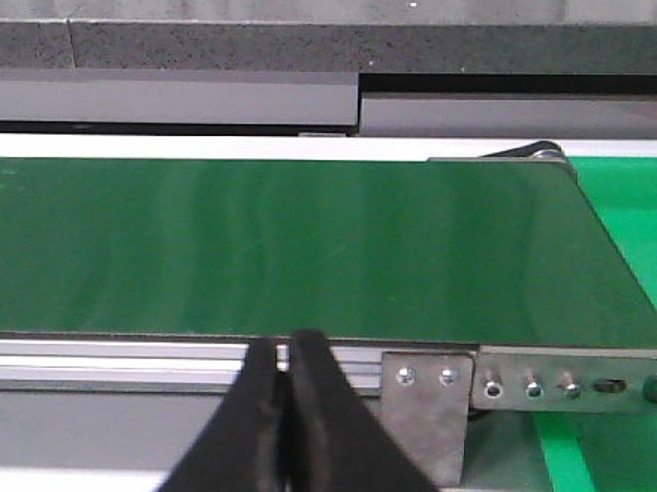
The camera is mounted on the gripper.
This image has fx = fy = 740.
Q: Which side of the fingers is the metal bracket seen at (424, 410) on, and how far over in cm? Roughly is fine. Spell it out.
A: Right: five centimetres
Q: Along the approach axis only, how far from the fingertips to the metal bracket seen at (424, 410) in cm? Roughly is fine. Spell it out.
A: Fourteen centimetres
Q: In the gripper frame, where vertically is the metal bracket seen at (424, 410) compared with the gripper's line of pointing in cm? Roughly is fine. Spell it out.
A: Down: eleven centimetres
